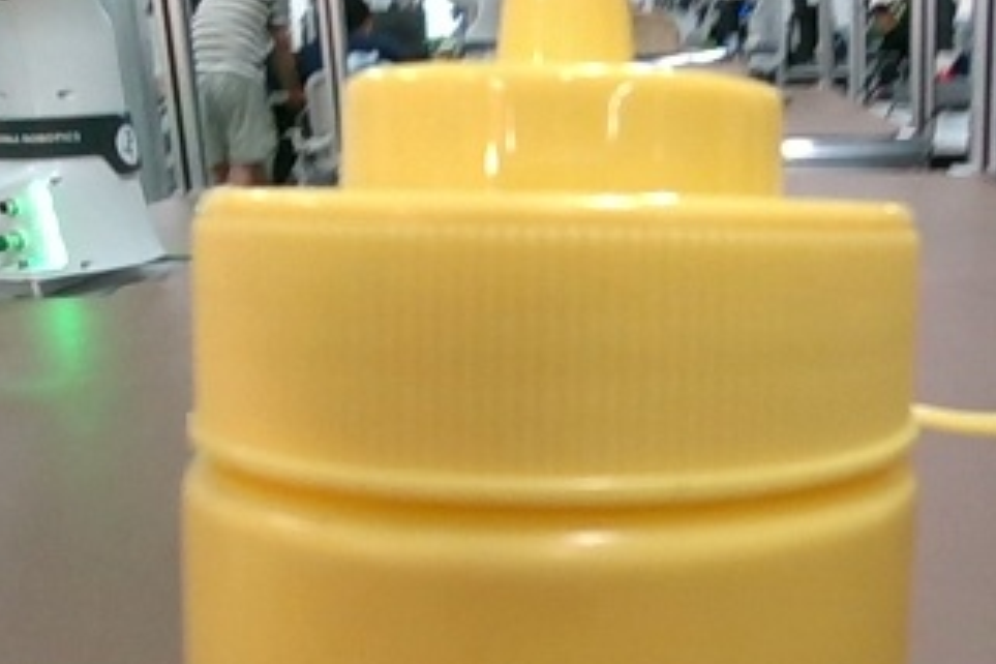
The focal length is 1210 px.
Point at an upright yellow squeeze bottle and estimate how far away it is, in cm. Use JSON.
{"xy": [556, 550], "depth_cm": 7.9}
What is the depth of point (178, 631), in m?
0.420
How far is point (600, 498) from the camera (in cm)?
7.9
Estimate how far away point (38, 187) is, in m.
1.048
